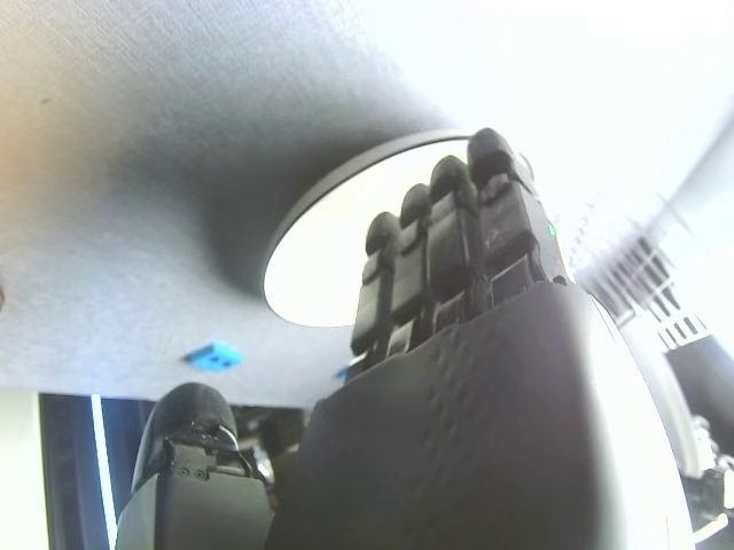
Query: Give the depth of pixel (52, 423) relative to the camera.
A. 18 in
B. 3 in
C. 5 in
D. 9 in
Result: A.
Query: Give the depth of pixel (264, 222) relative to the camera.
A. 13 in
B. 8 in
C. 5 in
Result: B.
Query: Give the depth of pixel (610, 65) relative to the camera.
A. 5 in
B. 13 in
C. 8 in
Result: C.
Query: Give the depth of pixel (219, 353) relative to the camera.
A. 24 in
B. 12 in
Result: B.
